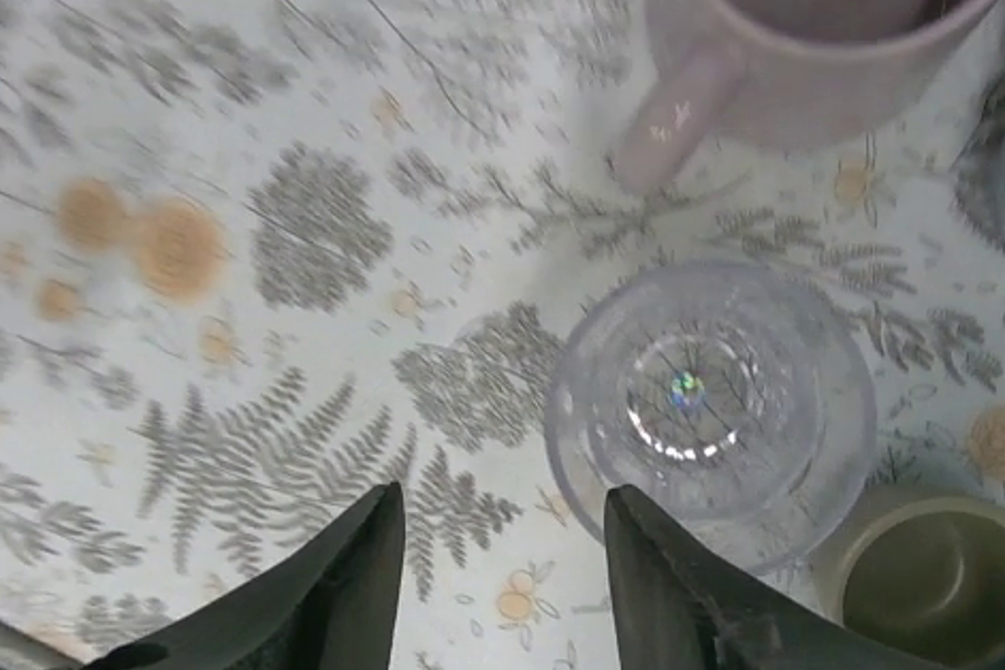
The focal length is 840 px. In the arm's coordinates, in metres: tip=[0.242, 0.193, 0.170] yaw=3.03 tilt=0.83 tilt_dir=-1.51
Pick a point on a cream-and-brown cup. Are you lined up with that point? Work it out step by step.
Cream-and-brown cup: at (939, 577)
Spot straight below the gripper: (590, 419)
Gap right in the picture: about 0.122 m
Gap up in the picture: about -0.053 m
Picture right, in the arm's axes = (cos(yaw), sin(yaw)) = (cos(3.03), sin(3.03)) = (-0.994, 0.111)
Picture up, in the arm's axes = (-sin(yaw), cos(yaw)) = (-0.111, -0.994)
Move = gap right * picture right + gap up * picture up = 0.122 * (-0.994, 0.111) + (-0.053) * (-0.111, -0.994) = (-0.115, 0.066) m
Goal = tip + move = (0.242, 0.193) + (-0.115, 0.066) = (0.127, 0.259) m
Length of the move = sqrt((-0.115)^2 + 0.066^2) = 0.133 m
Lined up (within 0.02 m)? 0.133 >= 0.02, so no
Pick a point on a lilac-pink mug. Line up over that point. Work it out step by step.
Lilac-pink mug: at (750, 82)
Spot straight below the gripper: (590, 419)
Gap right in the picture: about 0.050 m
Gap up in the picture: about 0.098 m
Picture right, in the arm's axes = (cos(yaw), sin(yaw)) = (cos(3.03), sin(3.03)) = (-0.994, 0.111)
Picture up, in the arm's axes = (-sin(yaw), cos(yaw)) = (-0.111, -0.994)
Move = gap right * picture right + gap up * picture up = 0.050 * (-0.994, 0.111) + 0.098 * (-0.111, -0.994) = (-0.061, -0.092) m
Goal = tip + move = (0.242, 0.193) + (-0.061, -0.092) = (0.181, 0.101) m
Length of the move = sqrt((-0.061)^2 + (-0.092)^2) = 0.110 m
Already lined up (within 0.02 m)? 0.110 >= 0.02, so no
